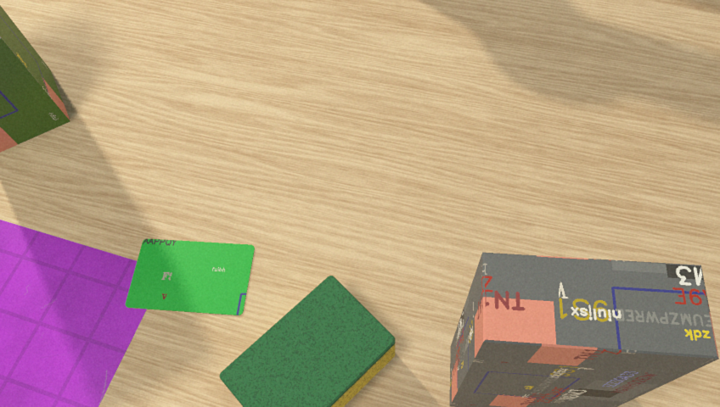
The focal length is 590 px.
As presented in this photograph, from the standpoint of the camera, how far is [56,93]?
0.50m

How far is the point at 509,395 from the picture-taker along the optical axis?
32.9 cm

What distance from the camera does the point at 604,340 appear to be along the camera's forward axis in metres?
0.23

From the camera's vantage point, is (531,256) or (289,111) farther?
(289,111)

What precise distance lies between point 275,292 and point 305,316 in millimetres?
57

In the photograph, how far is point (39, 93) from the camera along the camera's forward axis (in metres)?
0.46

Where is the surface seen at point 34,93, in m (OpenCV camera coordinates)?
(-0.254, -0.086, 0.461)

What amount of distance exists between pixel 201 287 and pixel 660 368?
11.75 inches

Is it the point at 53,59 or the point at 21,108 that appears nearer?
the point at 21,108

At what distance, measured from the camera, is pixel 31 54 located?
48.4 centimetres

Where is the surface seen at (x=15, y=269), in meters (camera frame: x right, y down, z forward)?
(-0.257, 0.049, 0.440)

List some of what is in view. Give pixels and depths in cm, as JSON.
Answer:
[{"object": "sponge", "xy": [312, 354], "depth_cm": 36.0}, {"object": "box", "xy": [576, 331], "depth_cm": 23.4}, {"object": "card", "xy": [191, 276], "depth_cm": 42.9}]

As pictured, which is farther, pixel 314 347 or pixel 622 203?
pixel 622 203

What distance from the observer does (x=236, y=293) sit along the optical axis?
0.42 metres

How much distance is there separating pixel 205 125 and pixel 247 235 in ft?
0.36

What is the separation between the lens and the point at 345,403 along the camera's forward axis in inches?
14.88

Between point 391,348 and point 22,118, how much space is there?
348mm

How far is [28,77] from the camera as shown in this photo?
1.468 ft
